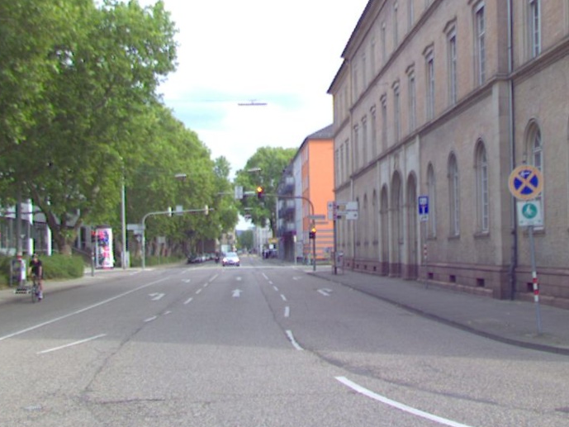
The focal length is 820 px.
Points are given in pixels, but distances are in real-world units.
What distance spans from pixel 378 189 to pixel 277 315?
22457 mm

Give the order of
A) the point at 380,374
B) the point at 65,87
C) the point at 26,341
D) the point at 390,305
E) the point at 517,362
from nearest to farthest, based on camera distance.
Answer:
the point at 380,374
the point at 517,362
the point at 26,341
the point at 390,305
the point at 65,87

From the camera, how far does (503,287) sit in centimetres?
2197

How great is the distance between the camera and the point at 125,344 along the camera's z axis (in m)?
14.7

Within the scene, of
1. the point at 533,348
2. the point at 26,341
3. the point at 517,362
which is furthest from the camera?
the point at 26,341

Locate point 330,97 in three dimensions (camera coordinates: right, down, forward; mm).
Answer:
(3728, -8825, 64663)

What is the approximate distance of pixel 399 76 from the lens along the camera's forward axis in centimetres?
3623

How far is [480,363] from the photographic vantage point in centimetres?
1137

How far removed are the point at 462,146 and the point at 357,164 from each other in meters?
24.9

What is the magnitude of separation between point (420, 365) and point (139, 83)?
26.6 meters

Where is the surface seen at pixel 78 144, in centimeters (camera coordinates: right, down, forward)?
(-905, -297, 3695)

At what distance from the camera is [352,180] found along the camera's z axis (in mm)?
51486

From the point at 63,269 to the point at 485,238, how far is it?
34.3 metres

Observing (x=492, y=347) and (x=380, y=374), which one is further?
(x=492, y=347)

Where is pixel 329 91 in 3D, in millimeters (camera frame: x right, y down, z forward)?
(3565, -9010, 62982)

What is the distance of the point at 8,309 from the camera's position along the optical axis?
28810 mm

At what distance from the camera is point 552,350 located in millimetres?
12370

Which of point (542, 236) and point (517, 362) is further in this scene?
point (542, 236)

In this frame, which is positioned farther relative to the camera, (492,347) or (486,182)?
(486,182)

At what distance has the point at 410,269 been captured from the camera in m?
35.0

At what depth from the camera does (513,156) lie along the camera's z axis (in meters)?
22.1

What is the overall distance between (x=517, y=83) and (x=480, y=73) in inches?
135

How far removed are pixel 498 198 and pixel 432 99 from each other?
32.8 ft
